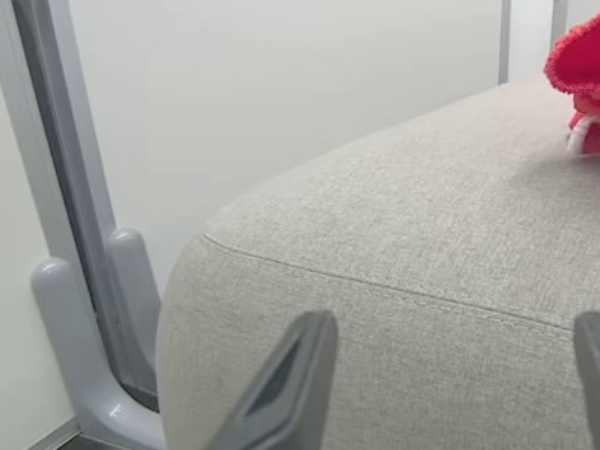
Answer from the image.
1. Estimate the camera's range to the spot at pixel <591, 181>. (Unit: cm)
34.2 cm
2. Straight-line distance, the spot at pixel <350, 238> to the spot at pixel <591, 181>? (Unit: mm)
146 mm
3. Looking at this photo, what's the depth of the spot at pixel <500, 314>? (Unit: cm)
27.5 cm
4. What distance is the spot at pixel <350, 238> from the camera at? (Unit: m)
0.353 m
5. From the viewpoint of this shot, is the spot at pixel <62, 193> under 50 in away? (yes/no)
yes
